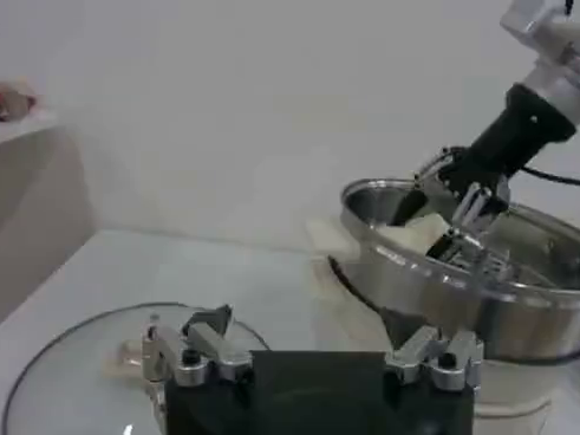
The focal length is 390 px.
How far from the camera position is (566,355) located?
326mm

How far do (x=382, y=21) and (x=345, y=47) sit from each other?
6.6 centimetres

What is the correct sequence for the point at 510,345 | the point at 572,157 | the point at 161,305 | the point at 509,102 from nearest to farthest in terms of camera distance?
the point at 510,345, the point at 509,102, the point at 161,305, the point at 572,157

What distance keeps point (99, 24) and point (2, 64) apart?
0.189 metres

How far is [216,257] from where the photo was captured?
71.6 centimetres

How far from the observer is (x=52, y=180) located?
73.5 cm

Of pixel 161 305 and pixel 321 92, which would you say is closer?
pixel 161 305

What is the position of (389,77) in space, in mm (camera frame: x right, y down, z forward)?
(163, -229, 637)

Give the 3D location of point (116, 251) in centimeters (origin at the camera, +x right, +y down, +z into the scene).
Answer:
(-30.8, 6.0, 68.9)

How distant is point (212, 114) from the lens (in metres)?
0.673

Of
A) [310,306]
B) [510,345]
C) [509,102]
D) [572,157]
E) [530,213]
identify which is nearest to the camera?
[510,345]

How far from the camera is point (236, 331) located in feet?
1.756

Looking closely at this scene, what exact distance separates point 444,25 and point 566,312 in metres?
0.480

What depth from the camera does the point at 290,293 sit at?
64.2 centimetres

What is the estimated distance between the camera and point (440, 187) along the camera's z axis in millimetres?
402

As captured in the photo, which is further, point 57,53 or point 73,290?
point 57,53

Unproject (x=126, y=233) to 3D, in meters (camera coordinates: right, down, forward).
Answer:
(-0.315, 0.031, 0.753)

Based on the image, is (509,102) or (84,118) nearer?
(509,102)

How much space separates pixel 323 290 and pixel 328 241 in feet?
0.228

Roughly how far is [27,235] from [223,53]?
0.544 meters

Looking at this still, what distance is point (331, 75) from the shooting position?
0.639 metres

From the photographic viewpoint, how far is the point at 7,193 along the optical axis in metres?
0.749

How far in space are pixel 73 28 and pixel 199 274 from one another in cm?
44.8
